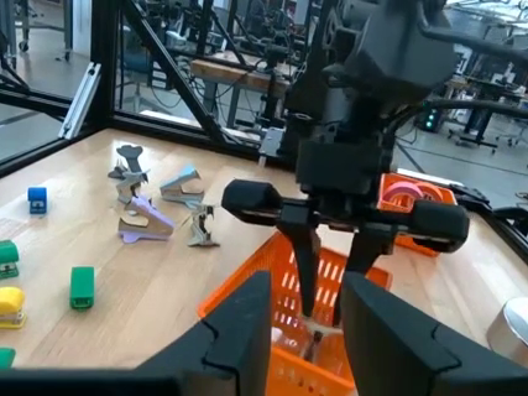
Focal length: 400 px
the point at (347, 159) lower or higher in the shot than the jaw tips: higher
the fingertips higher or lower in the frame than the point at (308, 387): higher
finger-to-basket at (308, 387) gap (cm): 16.2
